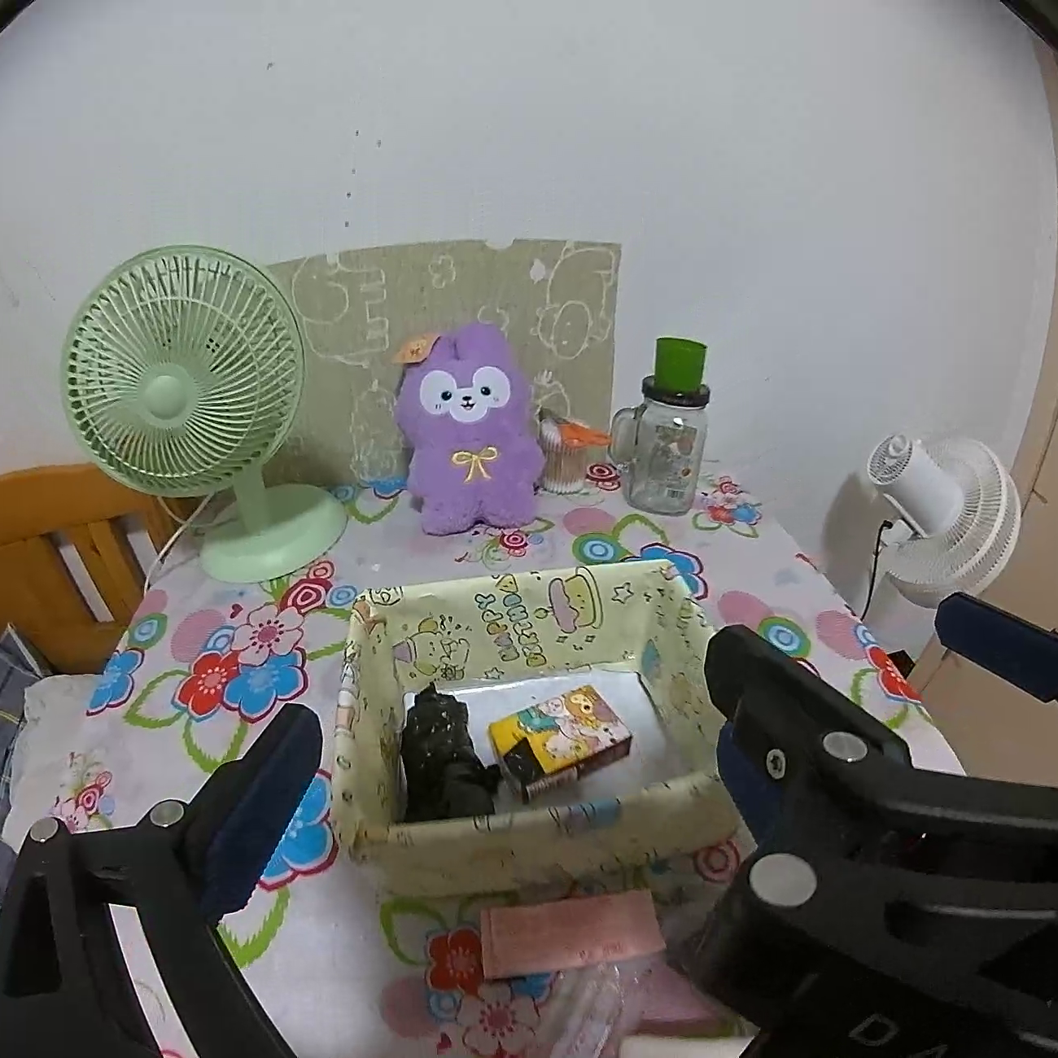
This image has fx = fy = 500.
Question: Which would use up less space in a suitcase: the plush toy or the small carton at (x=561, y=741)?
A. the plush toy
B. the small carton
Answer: B

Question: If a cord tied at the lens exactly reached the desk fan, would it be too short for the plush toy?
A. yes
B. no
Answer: A

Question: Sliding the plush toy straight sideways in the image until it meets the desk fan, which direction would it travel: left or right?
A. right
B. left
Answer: B

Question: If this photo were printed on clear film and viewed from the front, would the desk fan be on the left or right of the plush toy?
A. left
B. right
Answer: A

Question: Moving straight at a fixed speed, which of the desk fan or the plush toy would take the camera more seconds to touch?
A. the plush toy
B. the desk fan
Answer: A

